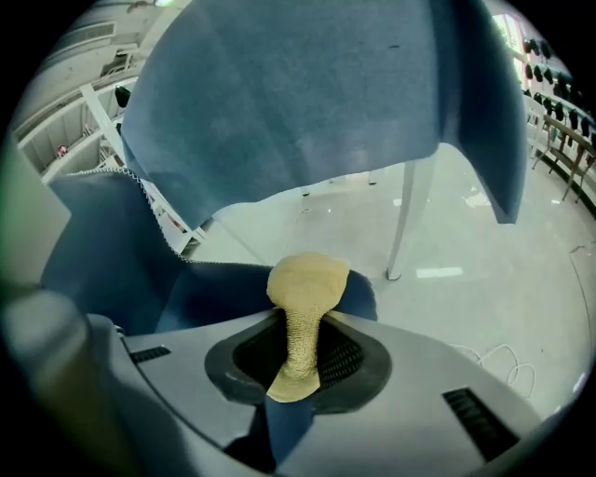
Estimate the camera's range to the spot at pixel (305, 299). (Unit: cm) About 9.8 cm
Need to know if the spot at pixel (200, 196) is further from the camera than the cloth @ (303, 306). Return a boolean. True
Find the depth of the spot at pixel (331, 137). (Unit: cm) About 14.9 cm
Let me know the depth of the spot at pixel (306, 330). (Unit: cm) About 9.1 cm
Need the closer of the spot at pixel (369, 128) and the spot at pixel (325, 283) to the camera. The spot at pixel (325, 283)
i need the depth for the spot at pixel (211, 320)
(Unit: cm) About 15.9 cm
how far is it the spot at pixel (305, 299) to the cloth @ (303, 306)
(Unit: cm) About 0.6 cm
